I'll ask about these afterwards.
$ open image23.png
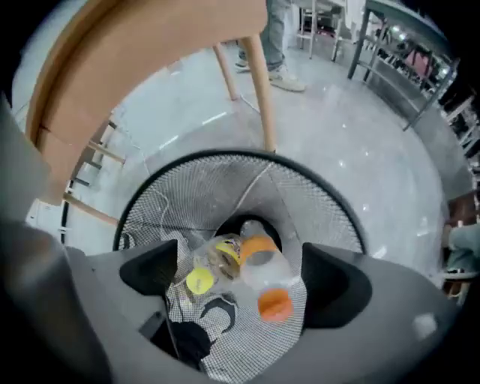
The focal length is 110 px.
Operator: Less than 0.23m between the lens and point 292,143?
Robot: no
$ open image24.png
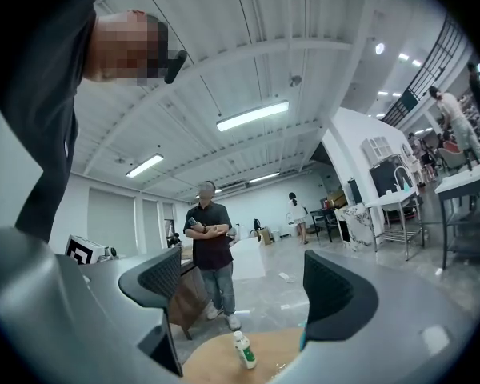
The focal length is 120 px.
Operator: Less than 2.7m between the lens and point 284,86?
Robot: yes
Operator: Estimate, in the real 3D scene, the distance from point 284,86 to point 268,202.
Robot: roughly 4.11m
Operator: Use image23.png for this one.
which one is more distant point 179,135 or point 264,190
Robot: point 179,135
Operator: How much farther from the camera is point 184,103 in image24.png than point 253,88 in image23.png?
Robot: 0.95m
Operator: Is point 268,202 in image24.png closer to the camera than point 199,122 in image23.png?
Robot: no
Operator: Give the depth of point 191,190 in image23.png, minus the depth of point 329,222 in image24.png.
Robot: -2.54m
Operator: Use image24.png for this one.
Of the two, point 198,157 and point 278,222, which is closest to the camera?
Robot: point 198,157
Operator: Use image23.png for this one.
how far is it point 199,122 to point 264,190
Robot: roughly 0.48m
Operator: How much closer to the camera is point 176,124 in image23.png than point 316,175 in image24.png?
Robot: 4.16m
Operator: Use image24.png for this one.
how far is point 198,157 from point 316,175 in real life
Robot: roughly 4.72m
